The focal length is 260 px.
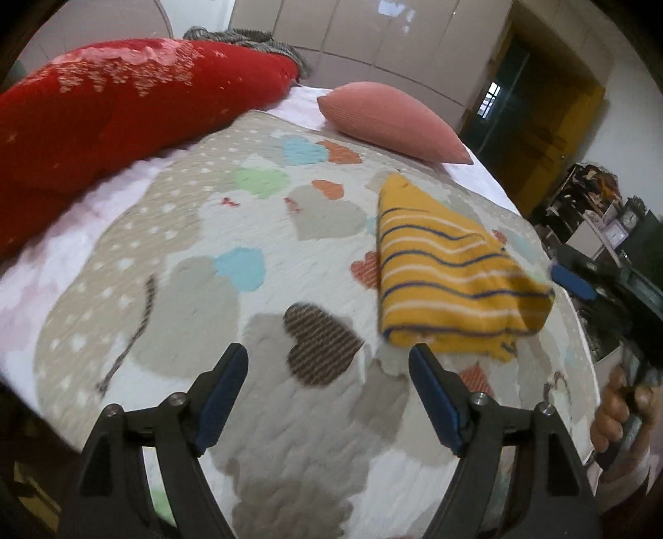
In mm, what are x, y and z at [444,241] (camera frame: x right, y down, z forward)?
(126, -40, 257)

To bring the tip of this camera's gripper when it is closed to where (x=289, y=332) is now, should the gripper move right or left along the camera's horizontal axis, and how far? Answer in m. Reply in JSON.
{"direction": "left", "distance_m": 0.033}

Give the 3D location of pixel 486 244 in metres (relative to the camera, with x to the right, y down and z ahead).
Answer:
(0.176, -0.037, 0.244)

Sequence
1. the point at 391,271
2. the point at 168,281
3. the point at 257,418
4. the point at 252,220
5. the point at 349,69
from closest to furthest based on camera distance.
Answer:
the point at 257,418
the point at 168,281
the point at 391,271
the point at 252,220
the point at 349,69

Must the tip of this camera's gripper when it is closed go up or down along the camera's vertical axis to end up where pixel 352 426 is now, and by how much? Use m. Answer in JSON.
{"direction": "down", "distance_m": 0.076}

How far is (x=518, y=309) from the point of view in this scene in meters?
0.207

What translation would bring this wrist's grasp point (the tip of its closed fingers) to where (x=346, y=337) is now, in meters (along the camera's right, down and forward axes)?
(0.016, 0.018, 0.091)

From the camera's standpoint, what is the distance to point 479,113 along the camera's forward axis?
2.207m

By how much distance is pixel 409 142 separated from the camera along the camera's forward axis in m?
0.533

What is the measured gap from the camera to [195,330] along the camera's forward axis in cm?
18.1

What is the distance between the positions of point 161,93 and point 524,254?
30.25 inches

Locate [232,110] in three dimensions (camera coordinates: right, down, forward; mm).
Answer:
(-199, -346, 415)

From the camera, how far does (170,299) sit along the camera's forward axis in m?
0.191

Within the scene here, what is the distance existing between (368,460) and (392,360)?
0.094 meters

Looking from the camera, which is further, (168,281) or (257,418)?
(168,281)

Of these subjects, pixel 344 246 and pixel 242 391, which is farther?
pixel 344 246

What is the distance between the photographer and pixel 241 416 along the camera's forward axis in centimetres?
15.1

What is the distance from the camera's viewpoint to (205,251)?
0.237m

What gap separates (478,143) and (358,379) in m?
3.385

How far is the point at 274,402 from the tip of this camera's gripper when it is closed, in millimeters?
75

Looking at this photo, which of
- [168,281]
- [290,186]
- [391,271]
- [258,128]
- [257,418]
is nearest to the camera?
[257,418]

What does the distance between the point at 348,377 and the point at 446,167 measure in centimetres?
73.0

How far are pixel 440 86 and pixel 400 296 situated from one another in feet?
7.082

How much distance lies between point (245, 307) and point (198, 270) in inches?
2.46

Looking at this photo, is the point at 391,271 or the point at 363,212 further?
the point at 363,212

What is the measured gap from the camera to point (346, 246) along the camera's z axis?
30.3 cm

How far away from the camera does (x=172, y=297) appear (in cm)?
19.3
